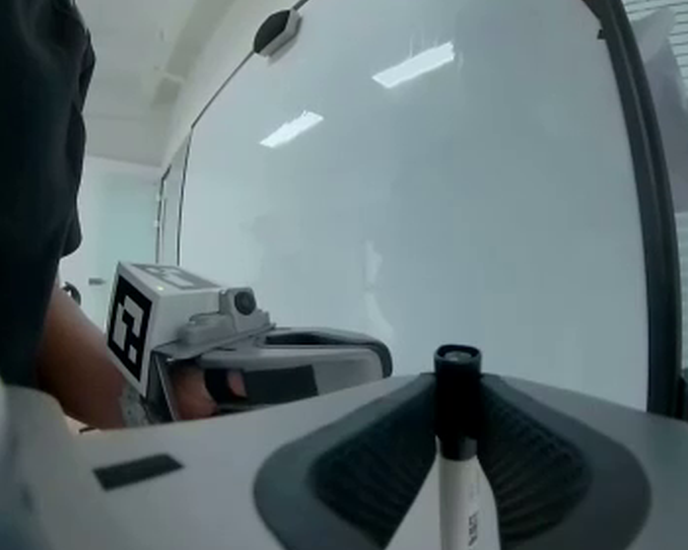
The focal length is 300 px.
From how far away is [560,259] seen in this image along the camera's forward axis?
0.519 feet

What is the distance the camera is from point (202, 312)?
0.22 metres

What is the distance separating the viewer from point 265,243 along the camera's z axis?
49.0 centimetres

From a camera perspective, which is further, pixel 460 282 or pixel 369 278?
pixel 369 278

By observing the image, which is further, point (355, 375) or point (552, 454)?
point (355, 375)

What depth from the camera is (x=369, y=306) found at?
1.005 ft

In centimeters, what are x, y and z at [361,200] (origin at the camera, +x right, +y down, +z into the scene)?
(1.6, -7.7, 30.9)

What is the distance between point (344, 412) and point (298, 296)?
33.6cm

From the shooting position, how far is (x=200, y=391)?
0.638 ft

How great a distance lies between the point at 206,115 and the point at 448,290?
38.24 inches

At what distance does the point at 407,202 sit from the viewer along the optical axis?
0.26 m

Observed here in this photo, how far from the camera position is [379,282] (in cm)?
29.3

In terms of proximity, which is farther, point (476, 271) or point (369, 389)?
point (476, 271)

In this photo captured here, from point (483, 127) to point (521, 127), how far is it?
0.106 feet

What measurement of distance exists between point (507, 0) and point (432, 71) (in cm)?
9.6

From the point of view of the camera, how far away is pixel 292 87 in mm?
438

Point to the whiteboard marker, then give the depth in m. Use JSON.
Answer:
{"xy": [456, 485], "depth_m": 0.109}

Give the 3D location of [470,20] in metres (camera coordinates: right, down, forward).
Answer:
(0.096, -0.232, 0.195)
